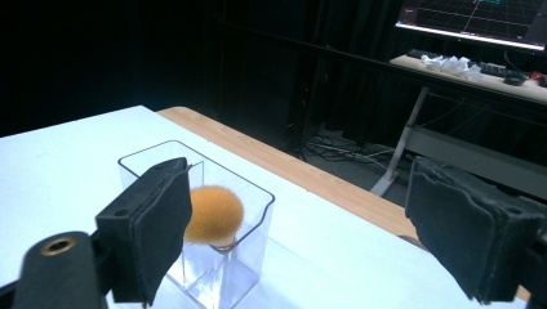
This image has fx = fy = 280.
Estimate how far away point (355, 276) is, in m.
0.29
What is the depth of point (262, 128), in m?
1.76
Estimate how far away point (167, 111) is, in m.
0.61
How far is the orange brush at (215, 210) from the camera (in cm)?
13.3
